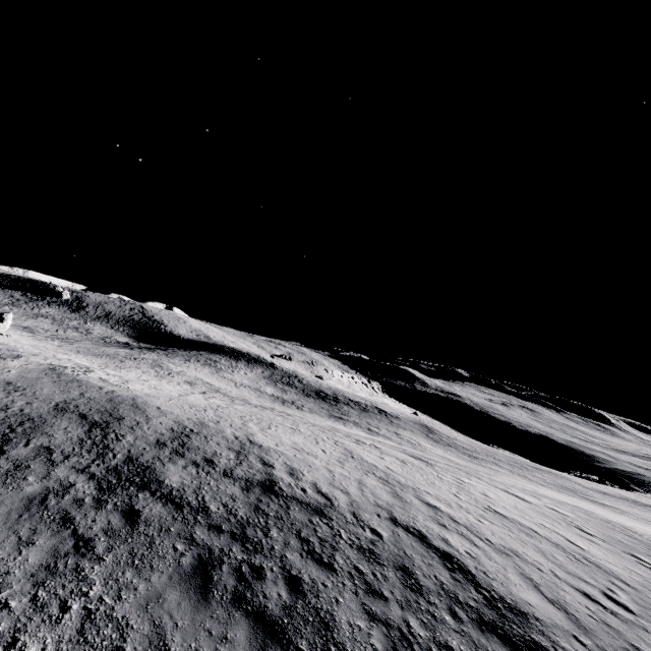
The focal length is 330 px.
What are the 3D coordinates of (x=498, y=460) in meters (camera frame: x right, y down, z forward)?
(28.17, 21.89, 52.88)

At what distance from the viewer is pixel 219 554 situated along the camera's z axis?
7.25 m

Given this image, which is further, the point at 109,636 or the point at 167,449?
the point at 167,449

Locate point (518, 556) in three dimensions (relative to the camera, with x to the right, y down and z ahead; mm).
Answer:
(6417, 7704, 10836)

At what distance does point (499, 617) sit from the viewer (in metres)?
7.71

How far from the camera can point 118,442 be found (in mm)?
10602

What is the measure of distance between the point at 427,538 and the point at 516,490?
14.6 m

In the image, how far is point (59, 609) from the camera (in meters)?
5.27

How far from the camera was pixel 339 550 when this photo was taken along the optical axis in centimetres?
844

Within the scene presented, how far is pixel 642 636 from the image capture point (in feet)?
28.2

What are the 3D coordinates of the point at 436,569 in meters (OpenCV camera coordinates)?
(3.02, 6.61, 8.83)

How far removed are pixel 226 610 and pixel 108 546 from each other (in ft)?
9.21

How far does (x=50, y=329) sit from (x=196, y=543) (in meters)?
82.7

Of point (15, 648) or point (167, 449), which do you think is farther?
point (167, 449)

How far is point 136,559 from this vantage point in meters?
6.58

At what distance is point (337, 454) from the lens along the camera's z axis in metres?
16.4

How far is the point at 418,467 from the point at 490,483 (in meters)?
5.70

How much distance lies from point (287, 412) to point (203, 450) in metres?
28.8

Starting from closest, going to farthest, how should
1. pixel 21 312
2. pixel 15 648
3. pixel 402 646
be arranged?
pixel 15 648 → pixel 402 646 → pixel 21 312

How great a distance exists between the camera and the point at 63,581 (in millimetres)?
5738

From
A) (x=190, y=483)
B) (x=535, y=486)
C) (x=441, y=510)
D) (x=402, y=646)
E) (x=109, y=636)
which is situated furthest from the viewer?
(x=535, y=486)

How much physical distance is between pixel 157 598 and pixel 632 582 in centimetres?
1544

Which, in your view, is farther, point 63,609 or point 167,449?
point 167,449
